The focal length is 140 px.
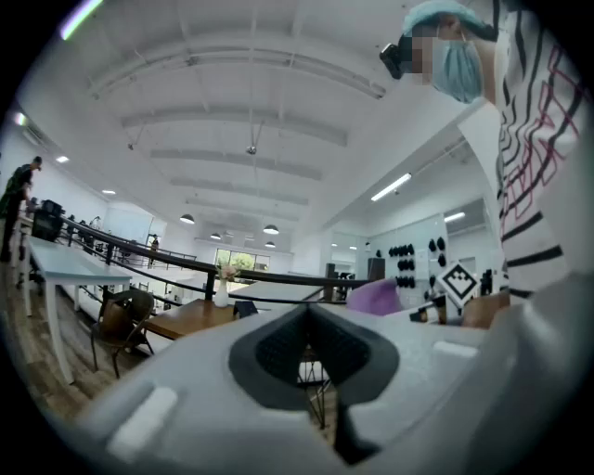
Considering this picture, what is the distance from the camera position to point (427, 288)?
9.257 feet

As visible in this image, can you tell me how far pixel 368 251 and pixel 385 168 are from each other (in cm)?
414.6

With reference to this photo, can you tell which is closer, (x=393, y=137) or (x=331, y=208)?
(x=393, y=137)

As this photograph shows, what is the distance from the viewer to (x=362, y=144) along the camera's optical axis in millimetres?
2350

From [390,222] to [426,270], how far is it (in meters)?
1.930

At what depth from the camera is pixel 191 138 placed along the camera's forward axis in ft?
9.416

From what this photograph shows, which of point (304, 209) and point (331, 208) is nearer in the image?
point (331, 208)

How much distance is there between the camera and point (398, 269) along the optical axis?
386.3 cm

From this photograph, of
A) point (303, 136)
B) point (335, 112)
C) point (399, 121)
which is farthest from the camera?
point (303, 136)

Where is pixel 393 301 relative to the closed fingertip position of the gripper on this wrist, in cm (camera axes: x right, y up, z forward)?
(15.9, -6.5, 10.6)

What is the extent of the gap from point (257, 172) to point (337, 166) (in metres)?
2.575

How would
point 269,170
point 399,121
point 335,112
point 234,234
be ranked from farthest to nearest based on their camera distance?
1. point 234,234
2. point 269,170
3. point 335,112
4. point 399,121

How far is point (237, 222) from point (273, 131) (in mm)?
4745

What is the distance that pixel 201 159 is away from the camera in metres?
3.506

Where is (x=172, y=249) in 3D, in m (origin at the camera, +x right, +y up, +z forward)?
(-5.380, -0.522, 4.573)

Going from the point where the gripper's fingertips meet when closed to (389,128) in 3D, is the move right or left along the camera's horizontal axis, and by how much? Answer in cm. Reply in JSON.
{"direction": "right", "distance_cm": 132.8}

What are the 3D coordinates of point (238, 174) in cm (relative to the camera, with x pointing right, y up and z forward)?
(-220.9, 216.6, 443.6)

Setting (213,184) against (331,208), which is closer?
(331,208)

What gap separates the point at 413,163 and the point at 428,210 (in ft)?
7.990

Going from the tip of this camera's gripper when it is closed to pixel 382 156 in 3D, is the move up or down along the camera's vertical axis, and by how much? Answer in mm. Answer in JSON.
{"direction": "up", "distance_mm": 1270}

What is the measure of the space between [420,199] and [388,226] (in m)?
1.410

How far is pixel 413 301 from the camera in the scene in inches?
123.97

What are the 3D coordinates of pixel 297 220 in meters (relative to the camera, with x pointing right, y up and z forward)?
(-0.212, 0.748, 6.399)

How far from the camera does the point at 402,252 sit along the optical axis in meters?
3.805

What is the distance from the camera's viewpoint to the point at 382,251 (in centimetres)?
459.8

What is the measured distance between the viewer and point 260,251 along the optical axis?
6534 millimetres

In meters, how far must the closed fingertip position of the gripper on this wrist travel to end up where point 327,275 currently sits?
3.556
